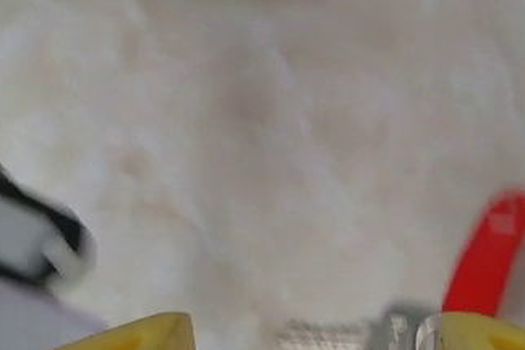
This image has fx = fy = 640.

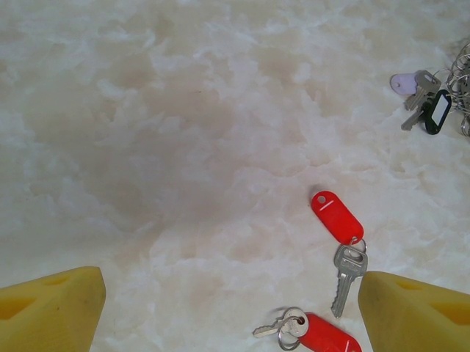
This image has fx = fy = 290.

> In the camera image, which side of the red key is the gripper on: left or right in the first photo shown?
left
